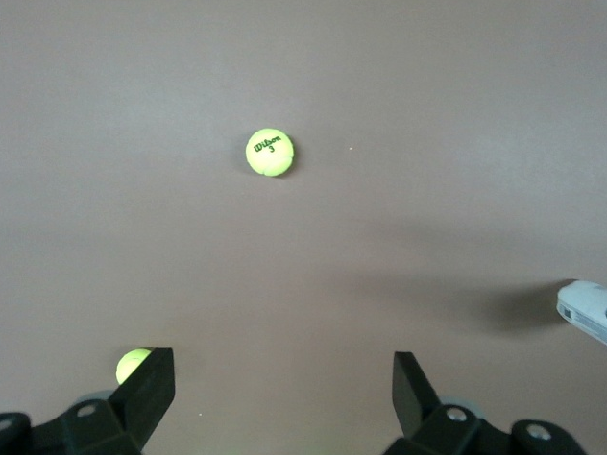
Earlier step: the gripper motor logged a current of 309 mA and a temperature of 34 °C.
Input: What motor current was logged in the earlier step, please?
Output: 309 mA
Input: What distance separates the ball seen at (270, 151) from the camera (cm)? Format: JSON
Output: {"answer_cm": 51.9}
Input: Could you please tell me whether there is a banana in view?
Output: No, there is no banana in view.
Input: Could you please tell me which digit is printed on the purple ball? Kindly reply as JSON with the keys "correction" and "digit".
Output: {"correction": "The ball with a printed digit is yellow-green, not purple.", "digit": "3"}
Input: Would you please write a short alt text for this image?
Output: A robot gripper's black fingers reach over a plain grey surface with tennis balls on it.
